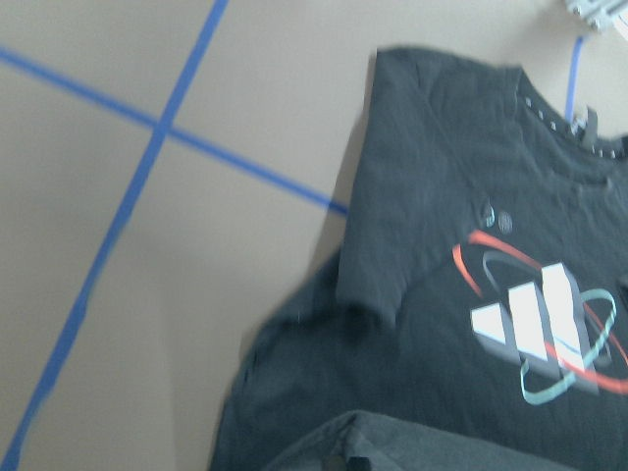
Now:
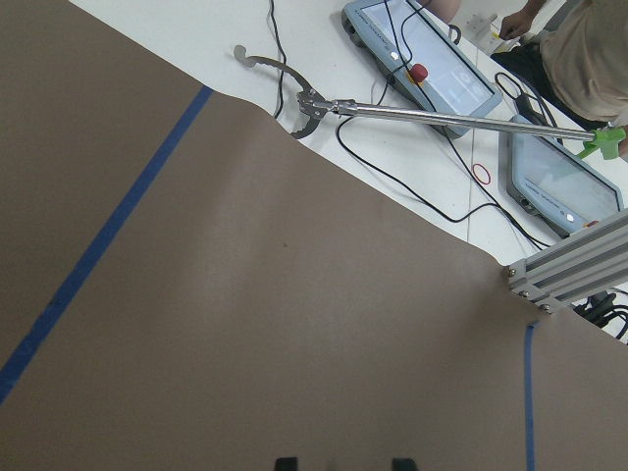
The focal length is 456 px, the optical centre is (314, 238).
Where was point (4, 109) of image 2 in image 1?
out of view
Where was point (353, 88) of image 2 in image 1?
out of view
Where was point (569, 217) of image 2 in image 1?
out of view
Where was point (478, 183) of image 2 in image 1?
out of view
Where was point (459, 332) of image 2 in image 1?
[517, 38]
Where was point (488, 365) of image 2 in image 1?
[539, 65]
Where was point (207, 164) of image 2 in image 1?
out of view
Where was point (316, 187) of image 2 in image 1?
out of view
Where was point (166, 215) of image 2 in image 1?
out of view
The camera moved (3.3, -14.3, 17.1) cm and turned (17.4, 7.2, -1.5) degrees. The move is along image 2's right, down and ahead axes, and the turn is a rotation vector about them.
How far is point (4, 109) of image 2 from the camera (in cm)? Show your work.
Same point in image 1: out of view, so can't triangulate
Depth ≈ 31.3 cm
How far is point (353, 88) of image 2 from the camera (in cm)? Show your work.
Same point in image 1: out of view, so can't triangulate
Depth ≈ 71.5 cm
